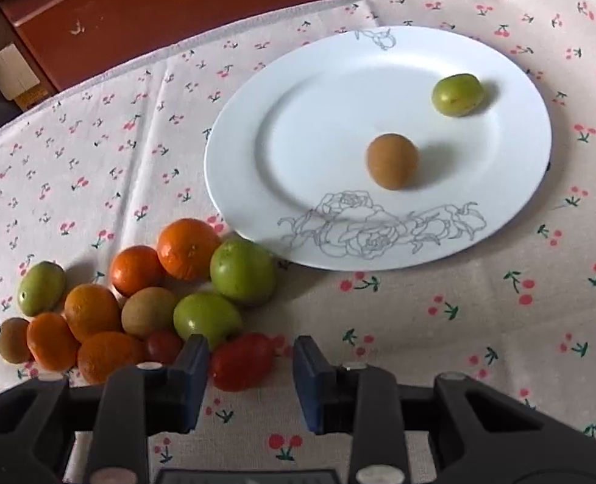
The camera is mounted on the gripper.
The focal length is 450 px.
Comparing the point at <384, 438> and the point at <437, 370>, the smaller distance from the camera belongs to the point at <384, 438>.
When the point at <327, 483> and the point at <214, 288> are compared by distance to the camera, the closer is the point at <327, 483>.
The point at <50, 416> is at a depth of 68 millimetres.
The Euclidean distance from the point at <327, 483> to the point at <384, 438> measures 17 millimetres.
The distance between the lens and the point at <40, 276> is 239 millimetres.
In the real scene, the point at <40, 276> and the point at <98, 98> are separated by 223 millimetres, point to point.
Looking through the camera, the point at <98, 98> is about 389 millimetres away.
The Euclidean distance from the point at <50, 416> to the point at <214, 288> measures 155 millimetres.
